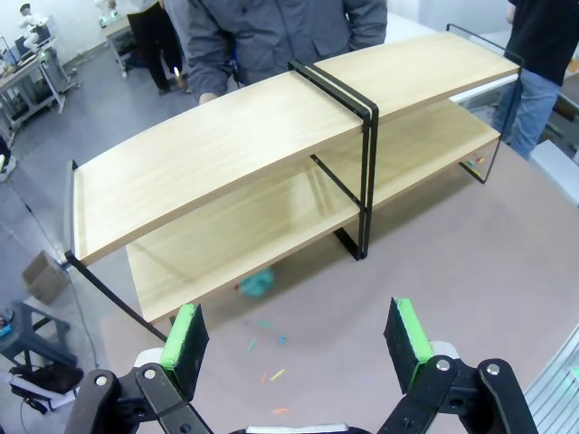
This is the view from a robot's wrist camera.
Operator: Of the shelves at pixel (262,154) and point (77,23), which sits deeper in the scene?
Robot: point (77,23)
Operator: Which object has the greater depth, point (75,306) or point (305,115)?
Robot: point (75,306)
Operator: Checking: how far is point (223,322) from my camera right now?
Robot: 623 mm
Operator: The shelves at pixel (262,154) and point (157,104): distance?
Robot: 2650 mm
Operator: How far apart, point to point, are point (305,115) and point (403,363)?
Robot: 381 mm
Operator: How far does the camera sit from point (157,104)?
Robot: 2602 mm
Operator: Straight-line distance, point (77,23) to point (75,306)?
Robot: 3680 mm
